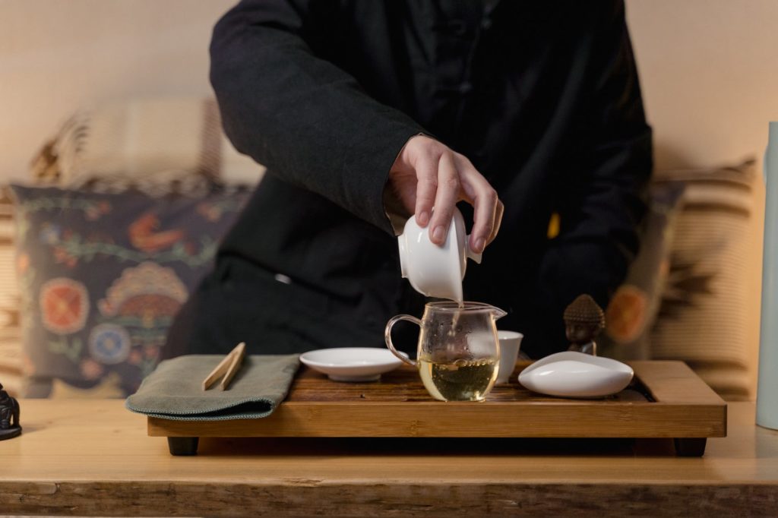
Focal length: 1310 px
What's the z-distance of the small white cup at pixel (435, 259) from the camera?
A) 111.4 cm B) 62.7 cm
A
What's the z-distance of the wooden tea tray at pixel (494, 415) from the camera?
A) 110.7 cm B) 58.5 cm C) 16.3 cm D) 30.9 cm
A
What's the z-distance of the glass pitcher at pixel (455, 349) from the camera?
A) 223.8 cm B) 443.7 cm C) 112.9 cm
C
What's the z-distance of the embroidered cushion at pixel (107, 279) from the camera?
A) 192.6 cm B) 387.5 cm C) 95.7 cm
A
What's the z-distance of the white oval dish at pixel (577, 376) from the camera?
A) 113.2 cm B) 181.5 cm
A
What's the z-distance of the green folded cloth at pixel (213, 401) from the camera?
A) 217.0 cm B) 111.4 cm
B
